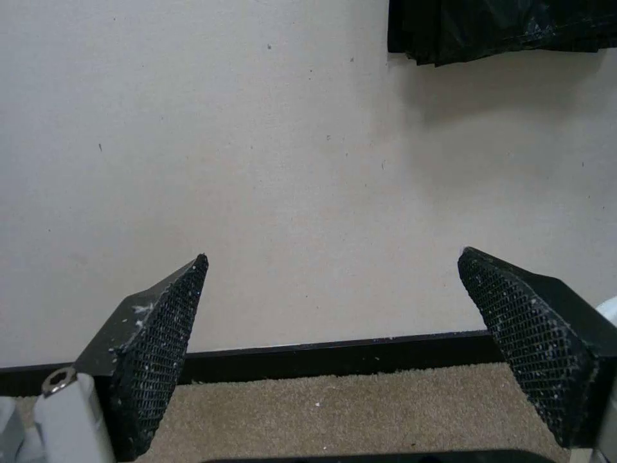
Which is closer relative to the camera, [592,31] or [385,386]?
[592,31]

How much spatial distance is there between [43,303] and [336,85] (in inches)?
22.41

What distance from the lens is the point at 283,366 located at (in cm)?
56.4

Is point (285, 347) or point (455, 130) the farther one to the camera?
point (285, 347)

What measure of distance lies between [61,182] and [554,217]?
74.6 centimetres

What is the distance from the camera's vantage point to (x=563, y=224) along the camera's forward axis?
1.556ft

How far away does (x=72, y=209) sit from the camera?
481 mm

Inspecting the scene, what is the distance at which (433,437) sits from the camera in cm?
47.1

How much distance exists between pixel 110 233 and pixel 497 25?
562mm

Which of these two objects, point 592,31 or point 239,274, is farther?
point 239,274

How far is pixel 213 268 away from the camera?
0.51m

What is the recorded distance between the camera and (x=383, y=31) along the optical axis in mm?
394

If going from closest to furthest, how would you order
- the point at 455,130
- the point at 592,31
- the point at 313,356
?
the point at 592,31 < the point at 455,130 < the point at 313,356

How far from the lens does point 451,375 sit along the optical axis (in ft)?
1.77

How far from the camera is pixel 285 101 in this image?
42.5cm

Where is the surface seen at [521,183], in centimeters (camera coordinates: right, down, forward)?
(31.2, -5.6, 45.6)

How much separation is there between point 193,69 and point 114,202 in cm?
20.2

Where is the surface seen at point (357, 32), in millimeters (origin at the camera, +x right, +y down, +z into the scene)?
(62, -192, 396)

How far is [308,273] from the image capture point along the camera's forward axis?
513 millimetres

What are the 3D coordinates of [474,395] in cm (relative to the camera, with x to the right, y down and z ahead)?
(27.3, 19.9, 51.3)

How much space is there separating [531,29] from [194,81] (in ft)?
1.31

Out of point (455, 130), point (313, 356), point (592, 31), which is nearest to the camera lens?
point (592, 31)

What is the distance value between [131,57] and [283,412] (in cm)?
45.8
